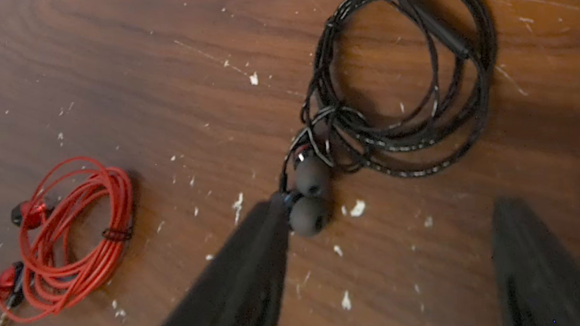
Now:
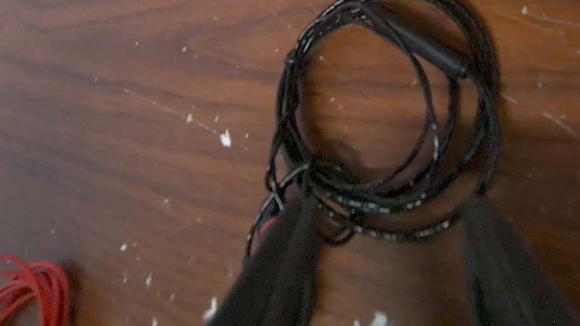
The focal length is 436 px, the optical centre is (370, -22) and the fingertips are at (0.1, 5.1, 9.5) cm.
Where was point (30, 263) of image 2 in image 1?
[105, 166]
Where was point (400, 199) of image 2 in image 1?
[405, 141]
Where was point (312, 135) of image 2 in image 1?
[341, 84]
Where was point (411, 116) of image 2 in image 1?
[406, 65]
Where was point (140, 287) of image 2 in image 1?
[186, 186]
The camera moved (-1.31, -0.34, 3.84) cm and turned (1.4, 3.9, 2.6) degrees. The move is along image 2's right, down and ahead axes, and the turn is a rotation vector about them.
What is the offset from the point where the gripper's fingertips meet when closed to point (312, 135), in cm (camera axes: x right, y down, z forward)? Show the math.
Same point in image 1: (341, 84)
Lens distortion: small, but non-square pixels can throw off triangulation
Depth ≈ 14.4 cm
Right of the camera ≈ -1.9 cm
Down from the camera ≈ 4.8 cm
From the fingertips = (right, down, depth) - fingertips = (-1.9, 4.8, 14.4) - (0.1, 5.1, 9.5) = (-2.0, -0.3, 4.9) cm
Between the fingers? no
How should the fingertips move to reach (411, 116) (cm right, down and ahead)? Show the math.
Same point in image 1: (406, 65)
Lens distortion: small
Without the rotation = (406, 65) rotated by (-1.4, -3.9, -2.6) degrees = (381, 75)
Shift in y = 75 - 116 = -41 px
Pixels from centre = 75 - (-22) = 97 px
Depth = (focal length * move down - pixels from centre * move ahead) / shift = (436 * (-0.34) - 97 * 3.84) / (-41) = (-148.24 - 372.48) / (-41) = -520.72 / (-41) = 12.7 cm
Right of the camera ≈ 1.2 cm
Down from the camera ≈ 3.7 cm
From the fingertips = (right, down, depth) - fingertips = (1.2, 3.7, 12.7) - (0.1, 5.1, 9.5) = (1.1, -1.4, 3.2) cm
Between the fingers? no
